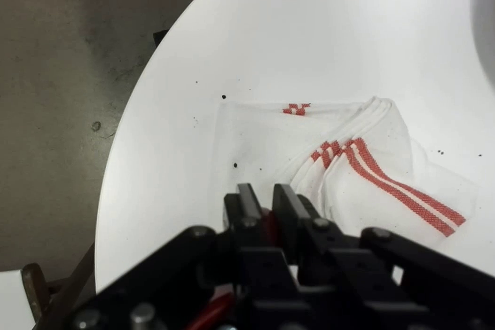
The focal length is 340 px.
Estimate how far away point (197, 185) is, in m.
0.396
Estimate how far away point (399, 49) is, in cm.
39.2
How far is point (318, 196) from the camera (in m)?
0.341
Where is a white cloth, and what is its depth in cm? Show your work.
Pixel: (336, 149)
Endpoints: (214, 144), (466, 180)
Size in the image = √((466 - 214)² + (180 - 144)²) = 255 px
Physical size ≈ 26.4 cm
Depth = focal length × physical size / size in the image = 340 × 26.4 / 255 = 35.2 cm
